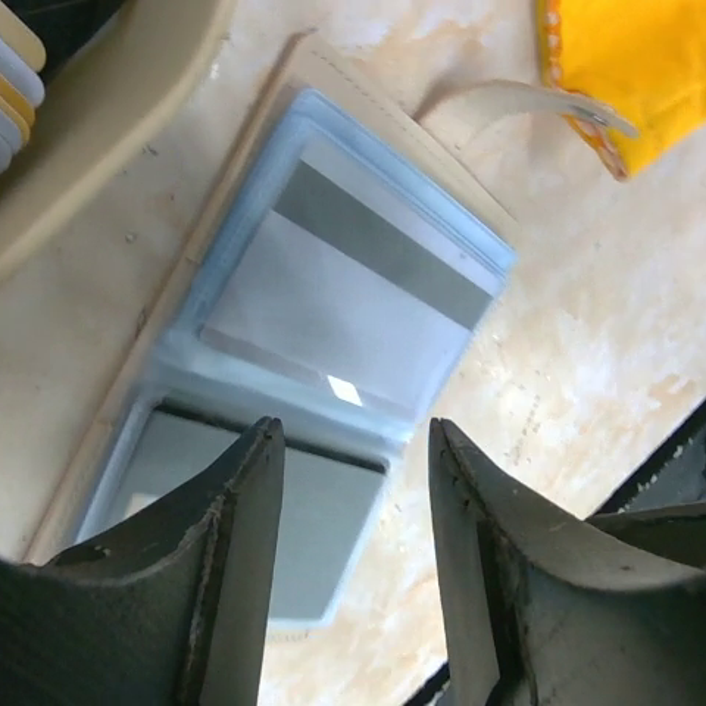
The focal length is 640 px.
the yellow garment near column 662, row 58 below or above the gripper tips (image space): above
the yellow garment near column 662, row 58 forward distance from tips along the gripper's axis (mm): 113
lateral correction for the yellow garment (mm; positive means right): 95
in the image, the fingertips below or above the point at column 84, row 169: below
